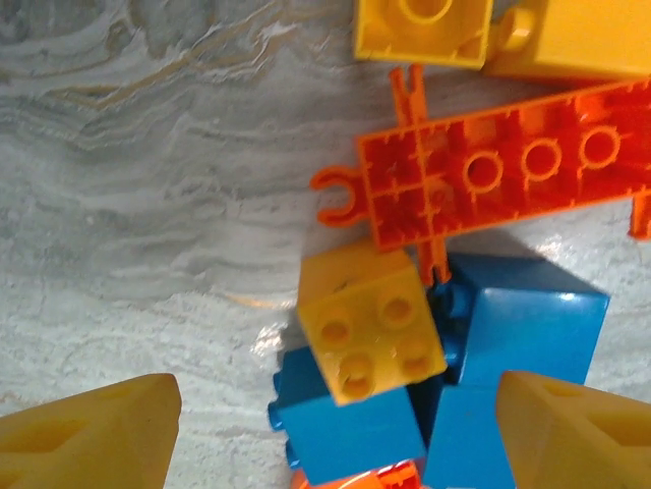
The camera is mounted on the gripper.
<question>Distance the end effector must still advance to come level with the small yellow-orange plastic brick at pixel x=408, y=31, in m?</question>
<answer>0.041 meters</answer>
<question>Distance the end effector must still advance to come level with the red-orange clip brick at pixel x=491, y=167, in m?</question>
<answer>0.038 meters</answer>
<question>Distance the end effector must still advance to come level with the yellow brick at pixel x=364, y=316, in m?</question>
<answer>0.014 meters</answer>
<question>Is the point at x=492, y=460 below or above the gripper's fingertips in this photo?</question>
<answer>below</answer>
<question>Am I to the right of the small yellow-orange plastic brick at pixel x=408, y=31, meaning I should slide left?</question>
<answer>no</answer>
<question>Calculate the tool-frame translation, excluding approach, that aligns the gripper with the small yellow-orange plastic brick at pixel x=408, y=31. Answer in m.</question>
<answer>right 0.017 meters, then up 0.077 meters</answer>
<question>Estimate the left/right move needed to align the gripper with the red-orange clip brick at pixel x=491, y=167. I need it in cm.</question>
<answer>right 4.2 centimeters</answer>
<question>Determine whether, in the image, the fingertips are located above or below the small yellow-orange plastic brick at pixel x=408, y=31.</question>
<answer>below</answer>
